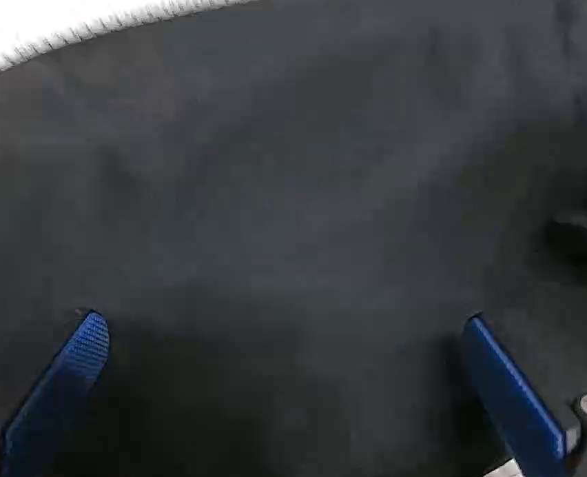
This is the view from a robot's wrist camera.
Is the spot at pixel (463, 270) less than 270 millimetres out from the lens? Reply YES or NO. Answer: YES.
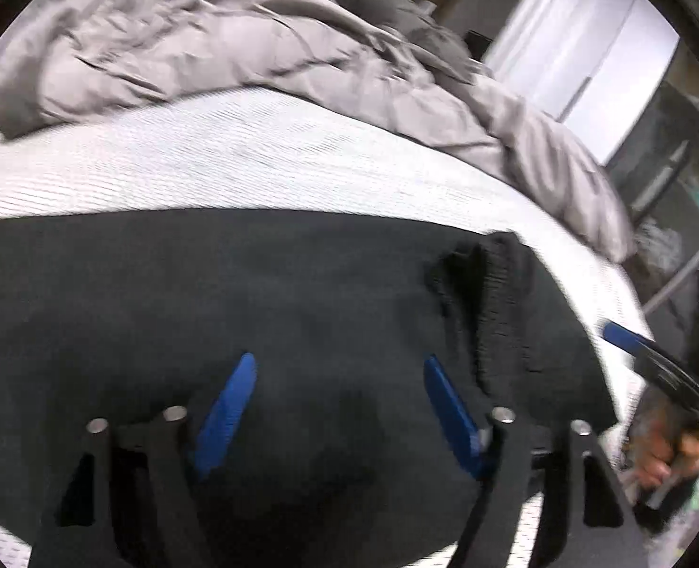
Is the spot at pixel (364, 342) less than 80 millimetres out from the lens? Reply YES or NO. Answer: NO.
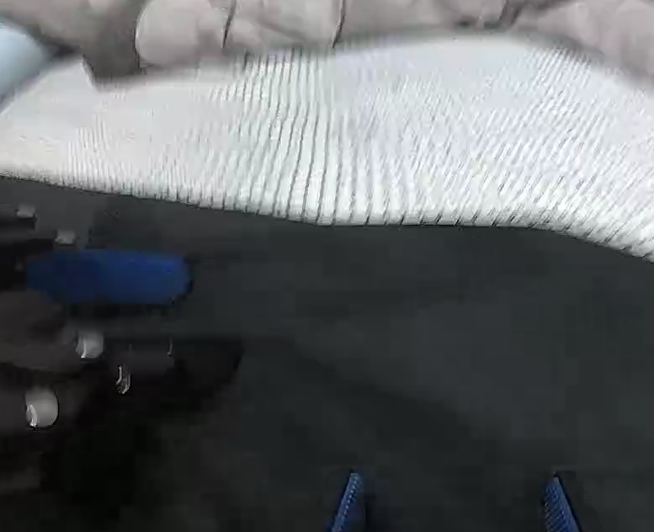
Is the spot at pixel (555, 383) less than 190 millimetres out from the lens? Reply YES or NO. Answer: YES.
